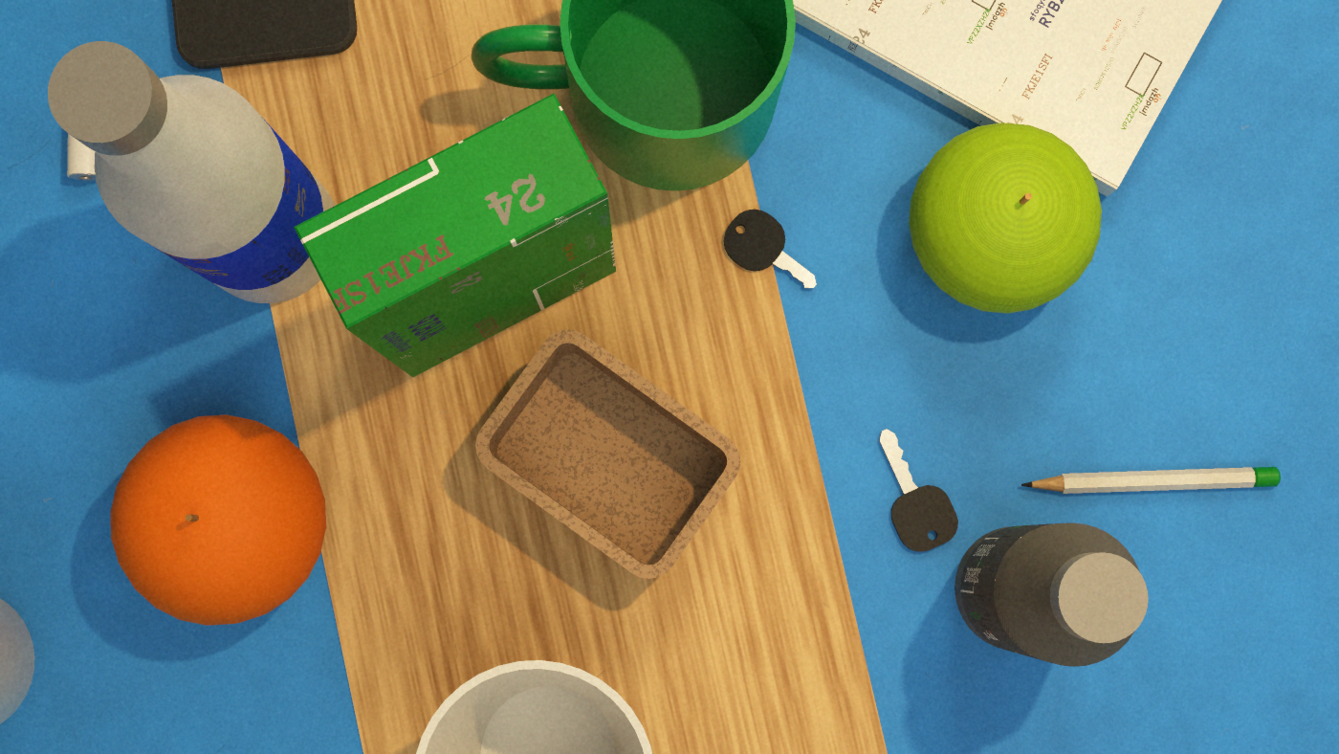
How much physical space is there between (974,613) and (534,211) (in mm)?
251

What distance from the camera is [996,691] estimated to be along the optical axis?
735 millimetres

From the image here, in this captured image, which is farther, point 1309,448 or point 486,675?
point 1309,448

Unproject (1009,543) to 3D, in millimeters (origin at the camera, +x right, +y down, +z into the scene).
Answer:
(126, 62, 663)

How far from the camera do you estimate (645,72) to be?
2.468 ft

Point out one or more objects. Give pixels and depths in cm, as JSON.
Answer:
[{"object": "mug", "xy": [659, 80], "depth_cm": 75.2}, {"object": "pencil", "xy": [1160, 480], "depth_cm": 73.6}]

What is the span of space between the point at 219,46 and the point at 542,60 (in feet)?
0.440

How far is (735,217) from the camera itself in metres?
0.747

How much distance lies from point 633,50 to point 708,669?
25.9 centimetres

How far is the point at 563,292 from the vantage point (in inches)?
28.73

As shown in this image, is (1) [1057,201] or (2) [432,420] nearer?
(1) [1057,201]

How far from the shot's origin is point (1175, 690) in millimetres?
736

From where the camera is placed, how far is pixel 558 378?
740 millimetres

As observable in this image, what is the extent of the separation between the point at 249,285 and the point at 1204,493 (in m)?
0.396

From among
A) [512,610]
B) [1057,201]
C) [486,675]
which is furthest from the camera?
[512,610]

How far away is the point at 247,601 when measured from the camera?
26.59 inches

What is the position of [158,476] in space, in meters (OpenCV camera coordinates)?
(-0.190, 0.037, 0.668)

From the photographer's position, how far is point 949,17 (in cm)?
74.3
